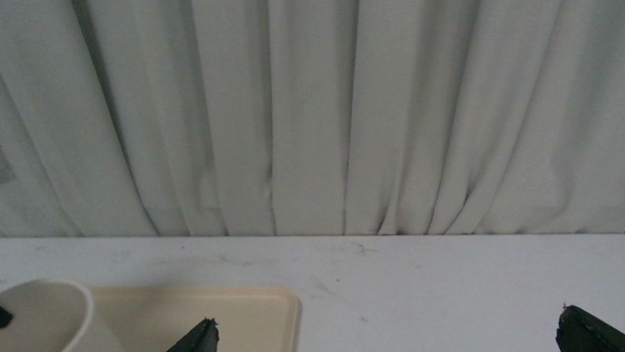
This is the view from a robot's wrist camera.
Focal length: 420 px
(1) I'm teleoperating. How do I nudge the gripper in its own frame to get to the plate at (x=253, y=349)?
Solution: It's 96mm to the left, 260mm down and 239mm forward in the gripper's frame.
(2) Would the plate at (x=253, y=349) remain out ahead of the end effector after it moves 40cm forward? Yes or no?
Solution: no
